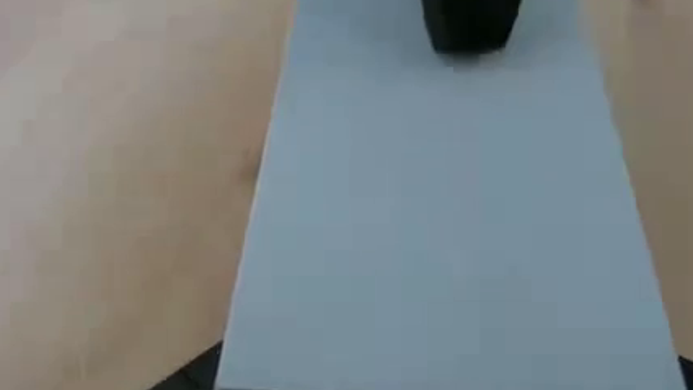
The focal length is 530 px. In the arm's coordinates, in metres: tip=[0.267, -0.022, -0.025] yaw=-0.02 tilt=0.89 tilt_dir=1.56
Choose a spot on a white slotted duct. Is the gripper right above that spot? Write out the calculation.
White slotted duct: pixel (449, 247)
Going straight down, the gripper lands at: (428, 326)
Gap right in the picture ~ 0.001 m
Gap up in the picture ~ -0.001 m
Picture right, in the arm's axes = (cos(yaw), sin(yaw)) = (cos(-0.02), sin(-0.02)) = (1.000, -0.020)
Picture up, in the arm's axes = (-sin(yaw), cos(yaw)) = (0.020, 1.000)
Move = gap right * picture right + gap up * picture up = 0.001 * (1.000, -0.020) + (-0.001) * (0.020, 1.000) = (0.001, -0.001) m
Goal = tip + move = (0.267, -0.022) + (0.001, -0.001) = (0.268, -0.023) m
Distance to move = sqrt(0.001**2 + (-0.001)**2) = 0.001 m
Lined up (within 0.02 m)? 0.001 < 0.02, so yes
